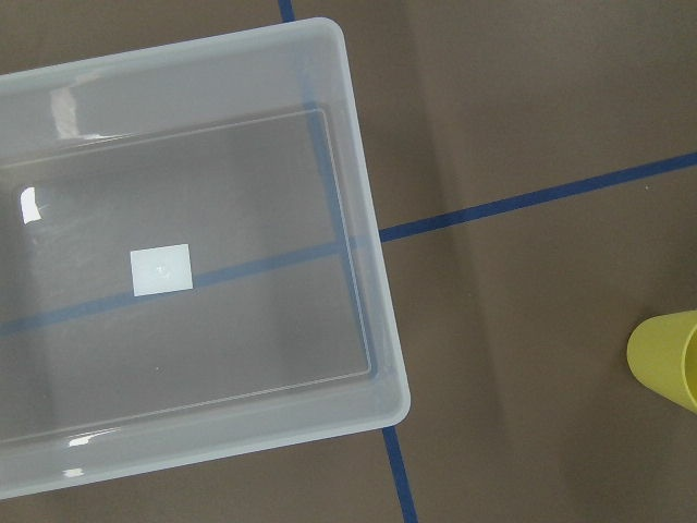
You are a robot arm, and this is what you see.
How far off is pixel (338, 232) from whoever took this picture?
39.3 centimetres
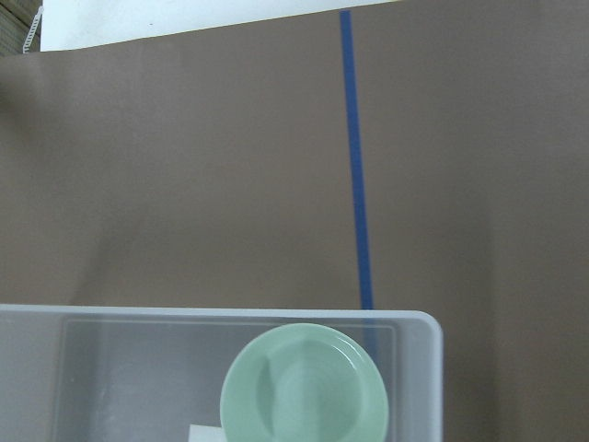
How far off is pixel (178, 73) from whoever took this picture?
39.6 centimetres
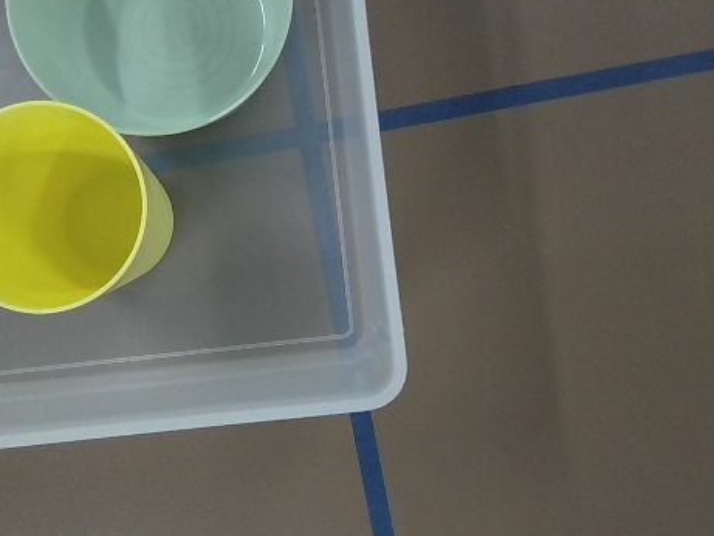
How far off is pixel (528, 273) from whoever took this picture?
34.2 centimetres
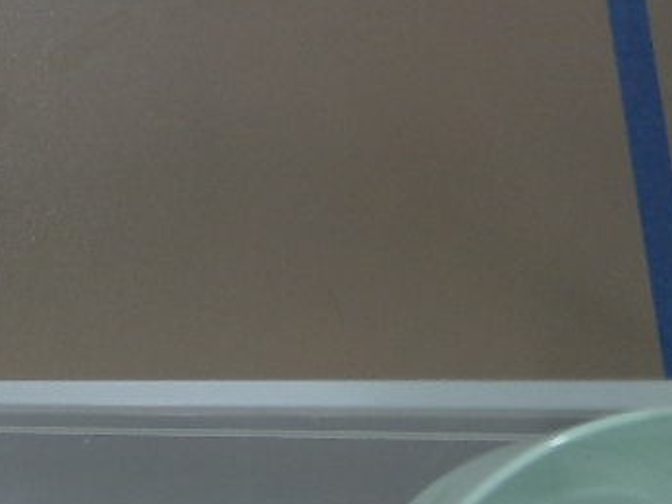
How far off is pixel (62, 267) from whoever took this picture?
27.5 centimetres
